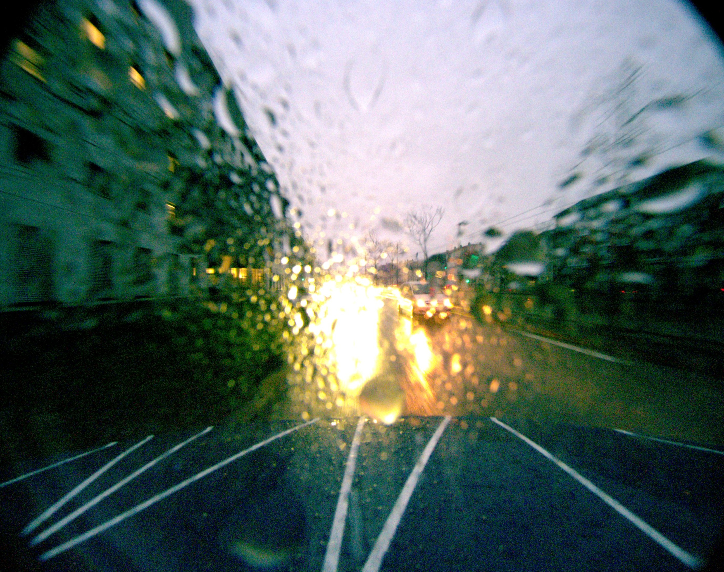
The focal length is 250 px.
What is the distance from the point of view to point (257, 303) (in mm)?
16233

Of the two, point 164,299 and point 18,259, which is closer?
point 18,259

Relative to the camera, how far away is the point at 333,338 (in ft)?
26.3

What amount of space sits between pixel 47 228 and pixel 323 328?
11.5 meters

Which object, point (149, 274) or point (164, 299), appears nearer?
point (149, 274)

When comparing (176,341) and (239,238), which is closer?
(176,341)

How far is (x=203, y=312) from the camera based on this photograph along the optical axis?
36.6 ft

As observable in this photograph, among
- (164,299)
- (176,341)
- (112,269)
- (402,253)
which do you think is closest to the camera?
(176,341)

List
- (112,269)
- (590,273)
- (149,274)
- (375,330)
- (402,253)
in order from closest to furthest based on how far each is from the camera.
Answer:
(375,330) < (112,269) < (149,274) < (590,273) < (402,253)

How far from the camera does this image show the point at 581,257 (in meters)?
43.6

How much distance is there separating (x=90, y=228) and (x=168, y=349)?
1129 cm

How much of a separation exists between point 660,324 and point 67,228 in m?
17.3

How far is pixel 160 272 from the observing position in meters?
16.2

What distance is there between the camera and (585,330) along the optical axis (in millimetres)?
6728

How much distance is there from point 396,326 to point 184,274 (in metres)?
17.3

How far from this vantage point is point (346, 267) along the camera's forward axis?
16085 millimetres

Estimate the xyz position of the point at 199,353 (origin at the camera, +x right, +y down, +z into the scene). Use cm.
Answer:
(-331, 131, 513)

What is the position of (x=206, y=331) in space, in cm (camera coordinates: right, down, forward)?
(-444, 121, 719)

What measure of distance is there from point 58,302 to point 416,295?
14905 millimetres

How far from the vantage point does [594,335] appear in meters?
6.32

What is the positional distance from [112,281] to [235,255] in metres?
10.6

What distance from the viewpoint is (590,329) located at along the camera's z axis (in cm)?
676

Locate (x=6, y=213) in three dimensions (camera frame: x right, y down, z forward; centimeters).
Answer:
(-1216, -257, 866)
